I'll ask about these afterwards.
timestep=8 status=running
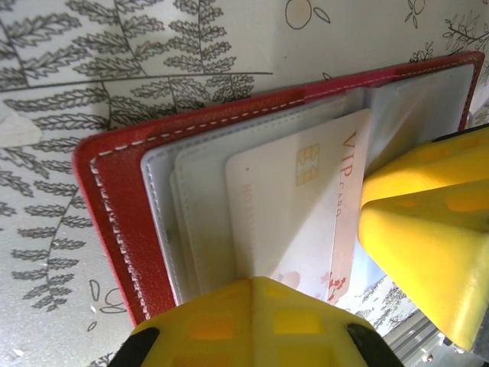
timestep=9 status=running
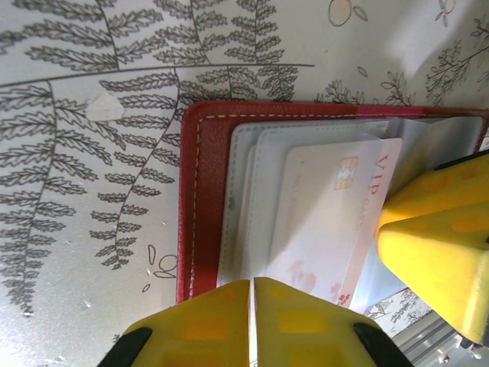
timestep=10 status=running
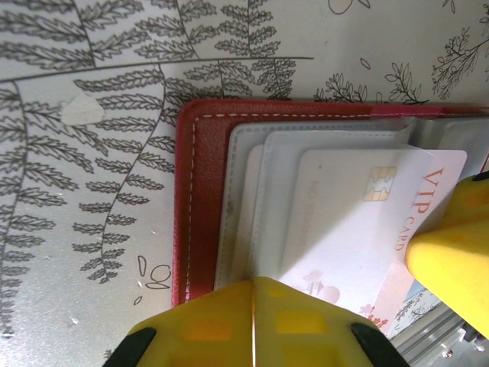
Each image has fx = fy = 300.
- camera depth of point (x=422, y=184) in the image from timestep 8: 103 mm.
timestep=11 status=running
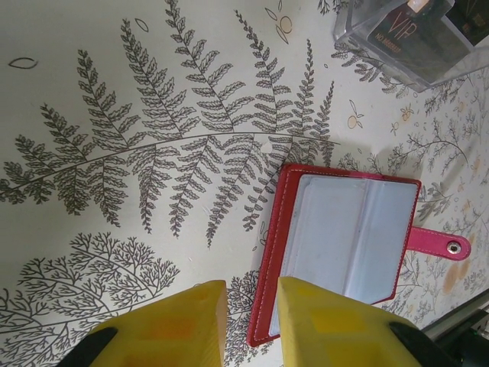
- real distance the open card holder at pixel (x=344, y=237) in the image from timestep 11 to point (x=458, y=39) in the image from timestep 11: 132 mm.
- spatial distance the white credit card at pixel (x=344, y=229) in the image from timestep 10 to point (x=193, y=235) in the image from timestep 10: 47 mm.
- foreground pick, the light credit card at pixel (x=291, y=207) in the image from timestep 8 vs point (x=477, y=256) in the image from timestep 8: Point (x=477, y=256) in the image from timestep 8.
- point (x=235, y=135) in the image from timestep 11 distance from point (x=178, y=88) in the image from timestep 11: 33 mm.
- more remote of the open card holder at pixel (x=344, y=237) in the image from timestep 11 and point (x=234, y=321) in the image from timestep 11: The open card holder at pixel (x=344, y=237) in the image from timestep 11.
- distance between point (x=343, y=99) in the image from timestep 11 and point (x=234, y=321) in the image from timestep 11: 140 mm.
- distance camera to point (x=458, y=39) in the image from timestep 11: 169 mm.
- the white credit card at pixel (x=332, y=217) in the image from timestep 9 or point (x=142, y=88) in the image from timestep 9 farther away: The white credit card at pixel (x=332, y=217) in the image from timestep 9.
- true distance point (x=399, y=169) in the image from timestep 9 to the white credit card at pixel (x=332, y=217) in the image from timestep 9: 40 mm.
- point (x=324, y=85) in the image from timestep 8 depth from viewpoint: 85 mm.
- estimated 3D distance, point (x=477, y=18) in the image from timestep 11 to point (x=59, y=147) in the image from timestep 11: 225 mm.
